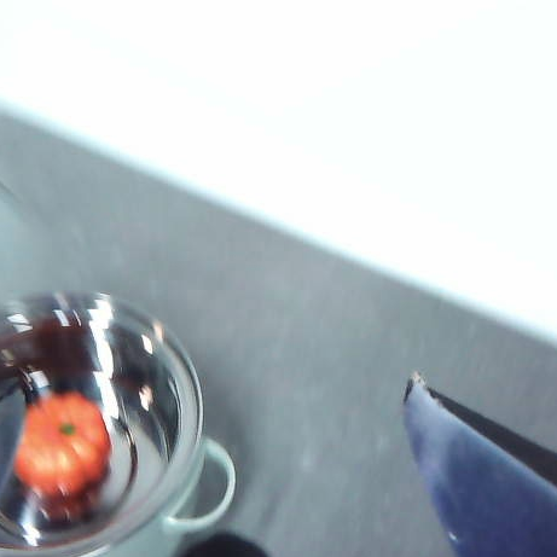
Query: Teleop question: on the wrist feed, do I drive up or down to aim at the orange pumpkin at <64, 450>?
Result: Shift down, then it points at the orange pumpkin at <64, 450>.
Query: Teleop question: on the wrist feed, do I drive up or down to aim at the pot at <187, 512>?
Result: Shift down, then it points at the pot at <187, 512>.
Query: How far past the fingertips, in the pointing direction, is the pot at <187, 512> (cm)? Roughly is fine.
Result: Roughly 21 centimetres.
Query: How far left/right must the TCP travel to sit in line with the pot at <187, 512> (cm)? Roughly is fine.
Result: That's 2 centimetres left.
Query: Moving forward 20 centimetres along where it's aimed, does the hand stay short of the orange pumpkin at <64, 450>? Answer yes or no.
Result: yes
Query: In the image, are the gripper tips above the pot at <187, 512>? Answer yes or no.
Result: Yes.
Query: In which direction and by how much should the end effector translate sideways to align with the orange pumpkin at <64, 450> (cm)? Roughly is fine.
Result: Estimate: 12 centimetres left.
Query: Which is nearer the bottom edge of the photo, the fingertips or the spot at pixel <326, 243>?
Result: The fingertips are closer to the bottom edge than the spot at pixel <326, 243>.
